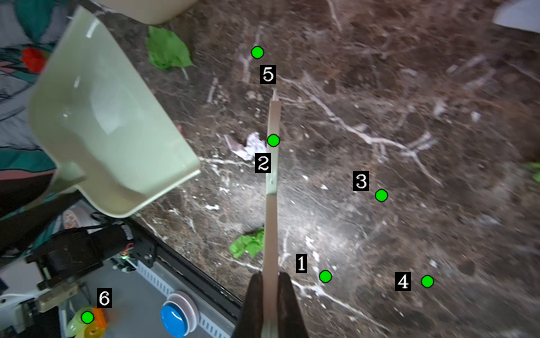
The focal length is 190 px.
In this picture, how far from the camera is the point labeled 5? Estimated at 10.4 inches.
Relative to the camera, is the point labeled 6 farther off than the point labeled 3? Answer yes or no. yes
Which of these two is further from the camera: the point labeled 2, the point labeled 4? The point labeled 4, it's more distant.
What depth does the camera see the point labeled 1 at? Maybe 11.1 inches.
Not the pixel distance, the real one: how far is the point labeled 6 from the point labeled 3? Around 34.6 inches.
